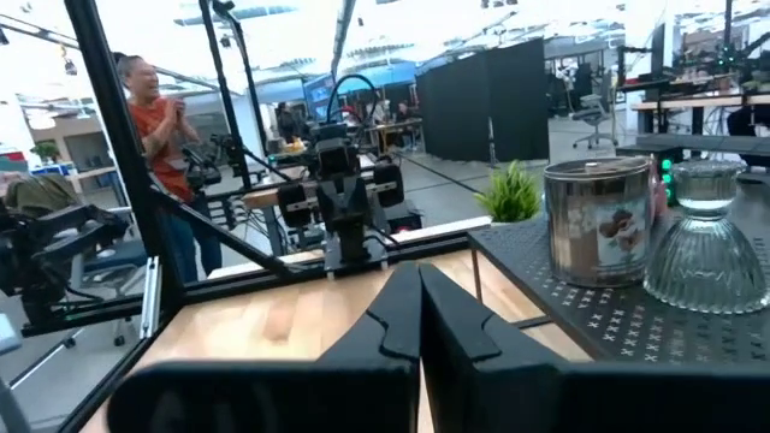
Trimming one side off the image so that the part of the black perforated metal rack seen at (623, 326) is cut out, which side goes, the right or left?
right
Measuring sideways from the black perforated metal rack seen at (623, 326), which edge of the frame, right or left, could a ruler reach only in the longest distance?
left
